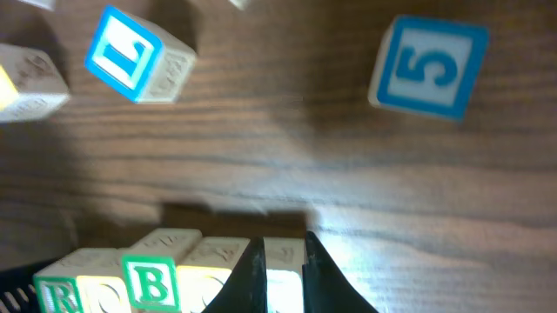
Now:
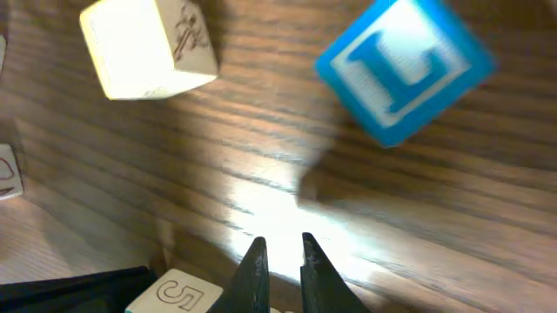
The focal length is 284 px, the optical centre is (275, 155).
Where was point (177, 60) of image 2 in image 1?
[21, 87]
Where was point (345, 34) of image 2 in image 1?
[94, 45]
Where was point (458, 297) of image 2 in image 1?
[255, 197]
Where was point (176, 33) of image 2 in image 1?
[17, 70]
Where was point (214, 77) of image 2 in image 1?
[68, 95]
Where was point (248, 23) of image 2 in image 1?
[79, 55]
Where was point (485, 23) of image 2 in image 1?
[202, 19]
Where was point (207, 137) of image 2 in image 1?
[77, 138]
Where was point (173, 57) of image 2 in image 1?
[15, 84]
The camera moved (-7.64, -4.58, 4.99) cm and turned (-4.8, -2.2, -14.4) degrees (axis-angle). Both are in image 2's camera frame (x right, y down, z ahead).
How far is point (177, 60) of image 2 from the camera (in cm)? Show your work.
Same point in image 1: (21, 87)
Lens distortion: small
With the camera's turn undone = (21, 87) rotated by (4.8, 2.2, 14.4) degrees = (60, 4)
Shift in x = 60 - 177 = -117 px
Pixels from centre = 60 - 275 = -215 px
Depth = (focal length * move right - pixels from centre * move ahead) / shift = (284 * (-7.64) - (-215) * 4.99) / (-117) = (-2169.76 - (-1072.85)) / (-117) = -1096.91 / (-117) = 9.4 cm
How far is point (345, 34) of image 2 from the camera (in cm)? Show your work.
Same point in image 1: (94, 45)
Lens distortion: small
With the camera's turn undone = (94, 45) rotated by (4.8, 2.2, 14.4) degrees = (138, -22)
Shift in x = 138 - 345 = -207 px
Pixels from centre = 138 - 275 = -137 px
Depth = (focal length * move right - pixels from centre * move ahead) / shift = (284 * (-7.64) - (-137) * 4.99) / (-207) = (-2169.76 - (-683.63)) / (-207) = -1486.13 / (-207) = 7.2 cm
